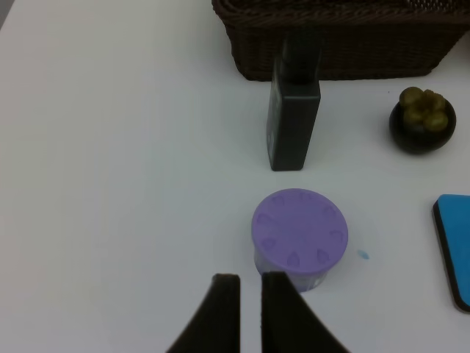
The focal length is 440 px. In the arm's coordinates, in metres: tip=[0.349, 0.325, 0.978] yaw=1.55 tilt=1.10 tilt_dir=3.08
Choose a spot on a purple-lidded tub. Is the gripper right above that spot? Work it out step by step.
Purple-lidded tub: pixel (300, 232)
Spot straight below the gripper: below the image
Error right in the image ≈ 0.060 m
Error up in the image ≈ 0.134 m
Image right, in the arm's axes = (cos(yaw), sin(yaw)) = (cos(1.55), sin(1.55)) = (0.021, 1.000)
Image up, in the arm's axes = (-sin(yaw), cos(yaw)) = (-1.000, 0.021)
Move = error right × image right + error up × image up = 0.060 × (0.021, 1.000) + 0.134 × (-1.000, 0.021) = (-0.133, 0.063) m
New position = tip + move = (0.349, 0.325) + (-0.133, 0.063) = (0.216, 0.388) m
Length of the move = √((-0.133)² + 0.063²) = 0.147 m
Lined up (within 0.02 m)? 0.147 ≥ 0.02, so no
